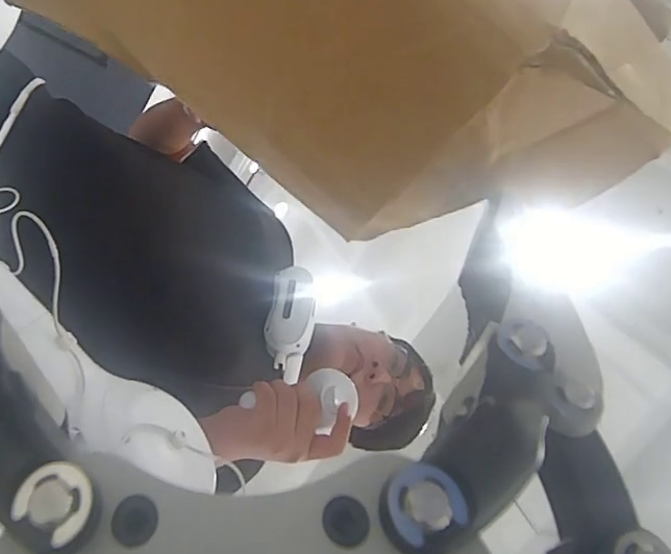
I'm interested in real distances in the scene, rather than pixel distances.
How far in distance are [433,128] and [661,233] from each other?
22.000 feet

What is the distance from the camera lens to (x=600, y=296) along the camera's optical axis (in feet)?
20.43

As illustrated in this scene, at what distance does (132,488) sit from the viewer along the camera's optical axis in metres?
0.07

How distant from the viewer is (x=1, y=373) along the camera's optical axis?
7.3 cm

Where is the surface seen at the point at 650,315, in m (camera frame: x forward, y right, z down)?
(5.709, 3.182, 0.359)

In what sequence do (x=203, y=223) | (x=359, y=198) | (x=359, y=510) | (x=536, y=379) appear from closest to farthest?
1. (x=359, y=510)
2. (x=536, y=379)
3. (x=359, y=198)
4. (x=203, y=223)

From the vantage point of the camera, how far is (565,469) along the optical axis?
0.09 meters

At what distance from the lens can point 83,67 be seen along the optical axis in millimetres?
1487

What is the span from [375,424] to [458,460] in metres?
0.95

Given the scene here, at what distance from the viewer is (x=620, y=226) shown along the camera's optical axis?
6.08 metres

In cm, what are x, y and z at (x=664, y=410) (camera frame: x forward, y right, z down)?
(521.8, 295.5, 118.4)

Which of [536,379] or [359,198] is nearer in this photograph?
[536,379]

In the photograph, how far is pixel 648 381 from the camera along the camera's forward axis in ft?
17.93

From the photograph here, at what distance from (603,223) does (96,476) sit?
6.83 meters

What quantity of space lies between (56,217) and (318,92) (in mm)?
617

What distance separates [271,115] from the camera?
0.13 meters

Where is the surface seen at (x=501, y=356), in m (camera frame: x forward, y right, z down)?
(0.092, 0.027, 0.013)

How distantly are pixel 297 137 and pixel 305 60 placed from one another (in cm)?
2.2

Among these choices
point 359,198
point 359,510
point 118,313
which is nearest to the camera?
point 359,510

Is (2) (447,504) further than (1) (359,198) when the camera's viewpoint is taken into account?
No

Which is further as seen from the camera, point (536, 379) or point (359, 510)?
point (536, 379)

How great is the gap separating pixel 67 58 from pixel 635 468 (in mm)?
5716

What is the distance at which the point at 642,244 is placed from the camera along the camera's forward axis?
5.95 m
